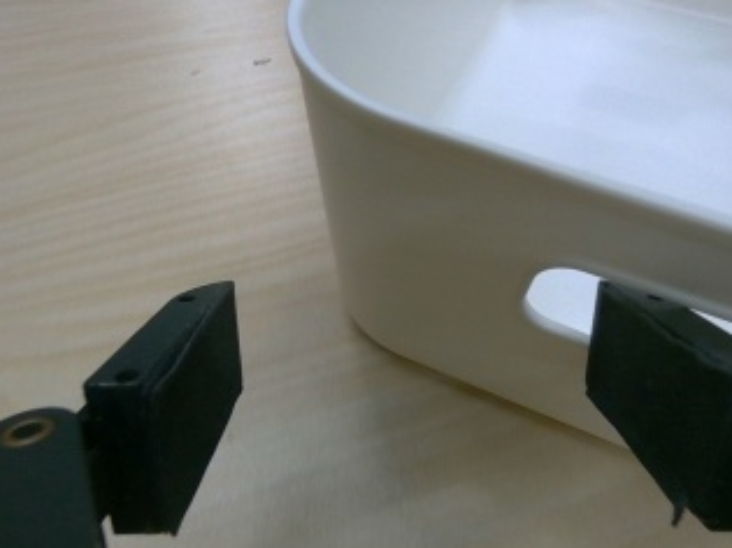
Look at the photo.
Input: Depth-wise, how much farther is the point at [163, 152] than the point at [110, 507]? Give it in mm.
Output: 146
Input: Need the farther of the point at [298, 175] and the point at [533, 91] from the camera.
Output: point at [533, 91]
Input: Depth estimate for the point at [40, 363], please. Give it in mm.
Output: 160
Input: Give an estimate of the distance between the point at [40, 363] and the point at [163, 152]. Give it in mm.
Output: 99
Input: Tell me the distance from the viewpoint to the point at [149, 293]. Give it in mm.
Output: 175
Input: Let me check the distance from the point at [317, 449] to the point at [110, 507]. Give it in mm.
Output: 80
Input: i need the depth for the point at [317, 449]
Give it in mm.
Output: 144
Input: what's the real distance the point at [298, 175] to the point at [533, 91]
Give it in mm.
Output: 124
